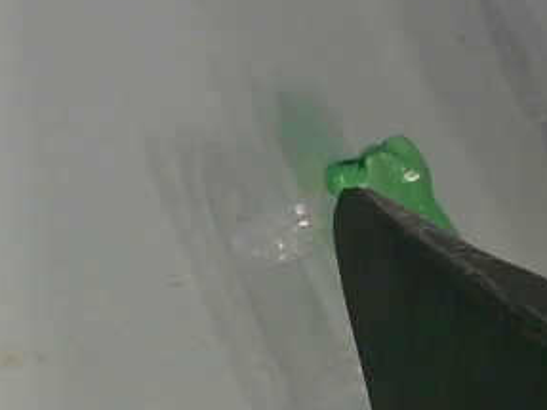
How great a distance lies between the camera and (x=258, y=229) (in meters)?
0.48

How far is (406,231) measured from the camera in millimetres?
123

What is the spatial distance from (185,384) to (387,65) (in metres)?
0.33

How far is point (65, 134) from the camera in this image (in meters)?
0.42

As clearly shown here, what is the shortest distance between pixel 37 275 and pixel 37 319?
2.1 cm

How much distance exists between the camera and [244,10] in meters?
0.57

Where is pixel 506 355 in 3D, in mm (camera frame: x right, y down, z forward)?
(23, 15, 93)

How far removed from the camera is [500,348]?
0.09 m

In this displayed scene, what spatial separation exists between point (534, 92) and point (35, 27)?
18.68 inches

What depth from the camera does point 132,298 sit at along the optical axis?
1.342ft

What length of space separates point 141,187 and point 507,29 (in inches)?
19.09

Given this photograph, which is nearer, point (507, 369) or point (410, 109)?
point (507, 369)

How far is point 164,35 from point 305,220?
143 millimetres

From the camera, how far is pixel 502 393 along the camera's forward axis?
3.72 inches

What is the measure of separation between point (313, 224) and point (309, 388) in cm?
9.3

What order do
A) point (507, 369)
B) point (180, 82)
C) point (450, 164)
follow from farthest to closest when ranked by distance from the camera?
point (450, 164), point (180, 82), point (507, 369)

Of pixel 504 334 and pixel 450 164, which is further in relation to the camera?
pixel 450 164

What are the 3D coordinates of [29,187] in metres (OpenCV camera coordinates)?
(-0.121, -0.008, 0.397)

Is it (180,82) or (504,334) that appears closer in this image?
(504,334)

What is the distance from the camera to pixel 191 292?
1.425ft

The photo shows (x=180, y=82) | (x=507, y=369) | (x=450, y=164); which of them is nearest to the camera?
(x=507, y=369)

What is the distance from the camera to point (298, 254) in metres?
0.50

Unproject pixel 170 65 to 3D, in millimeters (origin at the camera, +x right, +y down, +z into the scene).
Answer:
(-63, -85, 498)
